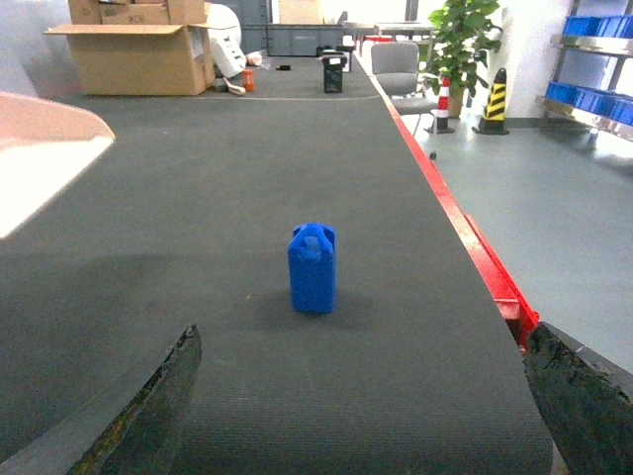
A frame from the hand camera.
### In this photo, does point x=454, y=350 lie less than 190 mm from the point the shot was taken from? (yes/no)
No

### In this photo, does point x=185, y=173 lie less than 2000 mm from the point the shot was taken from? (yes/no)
Yes

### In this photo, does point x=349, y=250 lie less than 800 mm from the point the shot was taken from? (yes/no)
Yes

